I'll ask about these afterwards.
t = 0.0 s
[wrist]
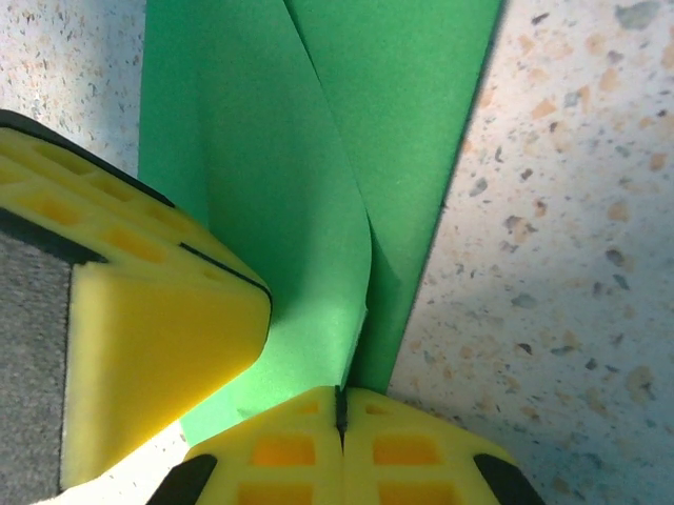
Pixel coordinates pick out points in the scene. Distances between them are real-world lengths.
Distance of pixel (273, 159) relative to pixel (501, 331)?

58 millimeters

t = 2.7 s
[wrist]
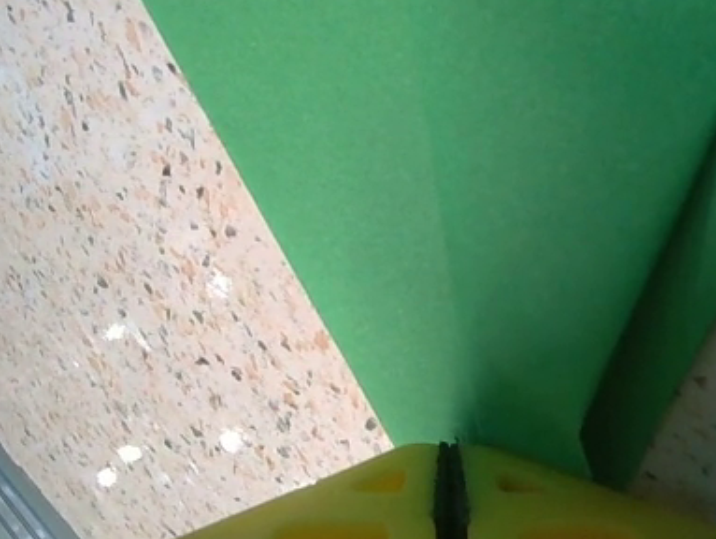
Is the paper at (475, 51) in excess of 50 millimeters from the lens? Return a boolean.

true

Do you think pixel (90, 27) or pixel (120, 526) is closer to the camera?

pixel (90, 27)

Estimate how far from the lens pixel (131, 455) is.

195 millimeters

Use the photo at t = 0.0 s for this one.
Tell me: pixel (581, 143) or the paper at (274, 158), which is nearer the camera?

pixel (581, 143)

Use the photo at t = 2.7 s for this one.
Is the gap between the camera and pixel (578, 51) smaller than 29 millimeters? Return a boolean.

false

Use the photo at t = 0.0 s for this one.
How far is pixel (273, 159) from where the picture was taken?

91 millimeters

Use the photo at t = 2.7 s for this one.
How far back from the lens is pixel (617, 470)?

79 millimeters

